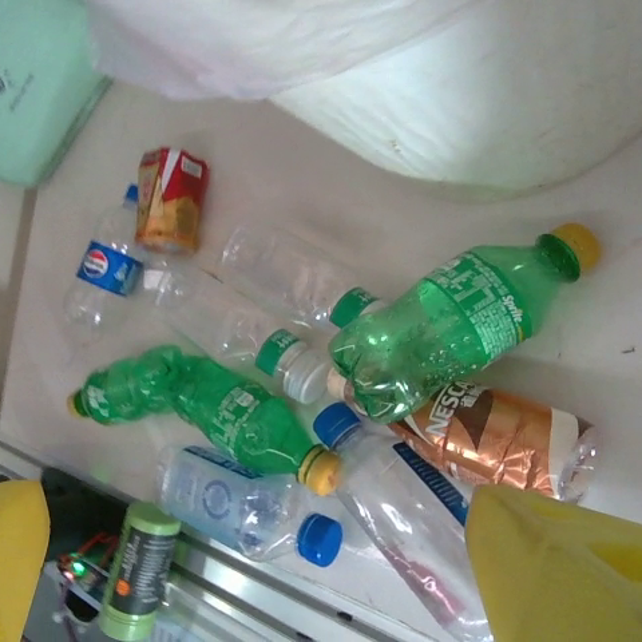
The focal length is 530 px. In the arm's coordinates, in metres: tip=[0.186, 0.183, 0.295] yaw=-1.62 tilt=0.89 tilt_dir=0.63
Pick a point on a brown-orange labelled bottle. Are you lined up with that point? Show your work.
Brown-orange labelled bottle: pixel (500, 448)
Where the gripper would land if it went straight down: (524, 452)
Gap right in the image ~ -0.012 m
Gap up in the image ~ 0.001 m
Image right, in the arm's axes = (cos(yaw), sin(yaw)) = (cos(-1.62), sin(-1.62)) = (-0.049, -0.999)
Image up, in the arm's axes = (-sin(yaw), cos(yaw)) = (0.999, -0.049)
Move = gap right * image right + gap up * image up = -0.012 * (-0.049, -0.999) + 0.001 * (0.999, -0.049) = (0.002, 0.012) m
Goal = tip + move = (0.186, 0.183) + (0.002, 0.012) = (0.188, 0.195) m
Length of the move = sqrt(0.002**2 + 0.012**2) = 0.012 m
Lined up (within 0.02 m)? 0.012 < 0.02, so yes
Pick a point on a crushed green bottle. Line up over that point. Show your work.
Crushed green bottle: pixel (193, 403)
Where the gripper would land if it went straight down: (524, 452)
Gap right in the image ~ -0.239 m
Gap up in the image ~ 0.028 m
Image right, in the arm's axes = (cos(yaw), sin(yaw)) = (cos(-1.62), sin(-1.62)) = (-0.049, -0.999)
Image up, in the arm's axes = (-sin(yaw), cos(yaw)) = (0.999, -0.049)
Move = gap right * image right + gap up * image up = -0.239 * (-0.049, -0.999) + 0.028 * (0.999, -0.049) = (0.040, 0.237) m
Goal = tip + move = (0.186, 0.183) + (0.040, 0.237) = (0.226, 0.420) m
Length of the move = sqrt(0.040**2 + 0.237**2) = 0.240 m
Lined up before the move (within 0.02 m)? 0.240 >= 0.02, so no
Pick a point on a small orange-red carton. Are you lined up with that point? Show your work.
Small orange-red carton: pixel (170, 199)
Where the gripper would land if it went straight down: (524, 452)
Gap right in the image ~ -0.280 m
Gap up in the image ~ 0.212 m
Image right, in the arm's axes = (cos(yaw), sin(yaw)) = (cos(-1.62), sin(-1.62)) = (-0.049, -0.999)
Image up, in the arm's axes = (-sin(yaw), cos(yaw)) = (0.999, -0.049)
Move = gap right * image right + gap up * image up = -0.280 * (-0.049, -0.999) + 0.212 * (0.999, -0.049) = (0.226, 0.269) m
Goal = tip + move = (0.186, 0.183) + (0.226, 0.269) = (0.412, 0.452) m
Length of the move = sqrt(0.226**2 + 0.269**2) = 0.351 m
Lined up (within 0.02 m)? 0.351 >= 0.02, so no
